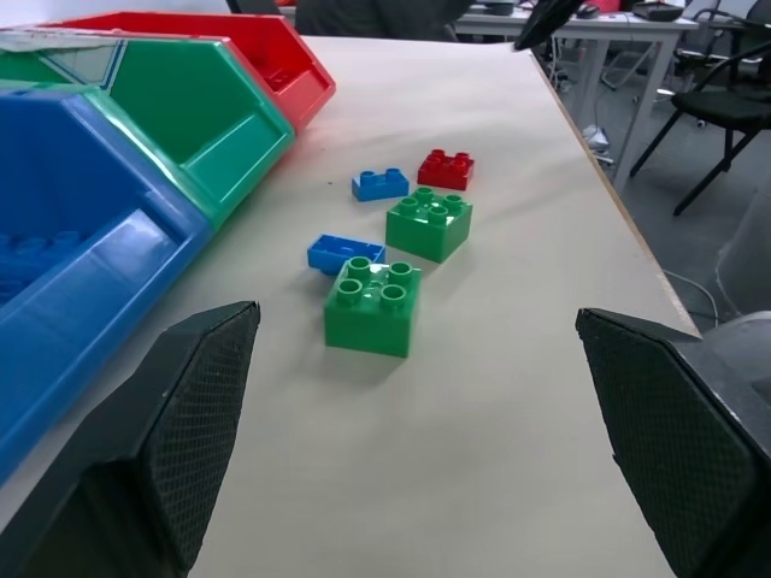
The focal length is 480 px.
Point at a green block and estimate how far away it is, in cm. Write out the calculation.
Pixel: (370, 307)
Edges: (328, 298), (416, 311)
Size in the image = √((416 − 328)² + (311 − 298)²) = 89 px
Real size ≈ 3.4 cm
Depth = focal length × real size ÷ size in the image = 480 × 3.4 ÷ 89 = 18.3 cm
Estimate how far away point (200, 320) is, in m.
0.08
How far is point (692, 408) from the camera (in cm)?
6.6
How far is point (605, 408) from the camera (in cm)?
9.0
